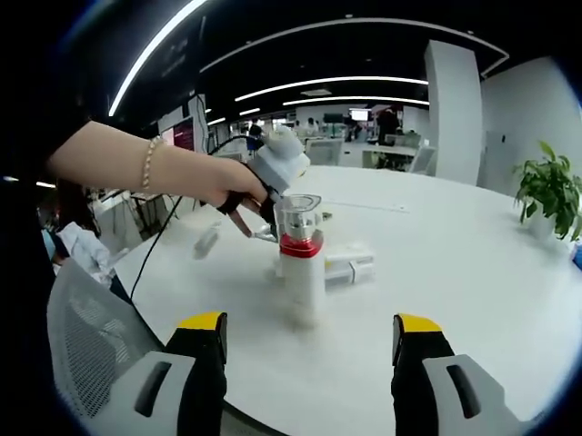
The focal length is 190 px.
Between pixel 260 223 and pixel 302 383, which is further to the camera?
pixel 260 223

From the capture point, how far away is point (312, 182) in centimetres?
85.5

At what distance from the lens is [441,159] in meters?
2.13

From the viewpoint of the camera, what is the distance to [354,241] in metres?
0.41

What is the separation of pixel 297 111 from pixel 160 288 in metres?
5.76

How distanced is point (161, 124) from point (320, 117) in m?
4.20

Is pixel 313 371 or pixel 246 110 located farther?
pixel 246 110

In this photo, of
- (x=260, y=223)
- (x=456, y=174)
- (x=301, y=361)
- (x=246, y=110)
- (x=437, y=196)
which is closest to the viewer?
(x=301, y=361)

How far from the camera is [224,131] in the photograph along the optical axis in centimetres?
471.3

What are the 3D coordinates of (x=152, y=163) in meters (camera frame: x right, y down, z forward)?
(-0.165, -0.069, 0.154)

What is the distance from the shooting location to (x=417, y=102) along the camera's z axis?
367.1 cm

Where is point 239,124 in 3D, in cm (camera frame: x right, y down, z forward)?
(-183.8, -295.8, 480.4)

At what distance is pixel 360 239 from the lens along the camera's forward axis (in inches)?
16.20

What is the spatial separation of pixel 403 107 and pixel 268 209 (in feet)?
18.51

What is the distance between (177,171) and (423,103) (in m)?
5.82

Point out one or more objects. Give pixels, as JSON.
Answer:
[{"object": "grey mesh chair", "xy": [100, 345]}]

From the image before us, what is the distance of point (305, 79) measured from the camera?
12.767 ft

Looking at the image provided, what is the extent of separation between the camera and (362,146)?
248.4cm
